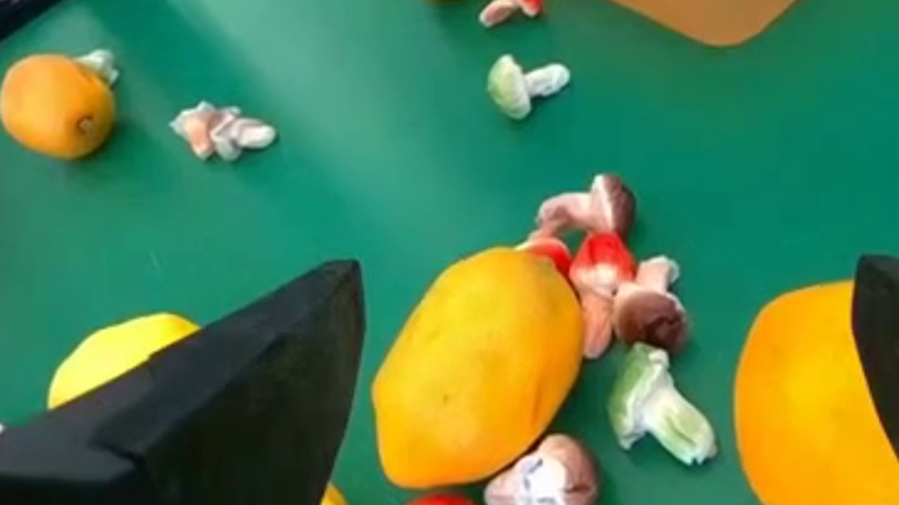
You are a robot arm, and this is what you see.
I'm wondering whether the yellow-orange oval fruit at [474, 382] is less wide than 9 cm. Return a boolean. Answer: True
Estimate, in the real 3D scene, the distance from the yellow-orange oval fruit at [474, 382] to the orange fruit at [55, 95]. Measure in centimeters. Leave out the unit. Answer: 34.9
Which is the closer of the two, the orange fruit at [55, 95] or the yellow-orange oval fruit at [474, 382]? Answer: yellow-orange oval fruit
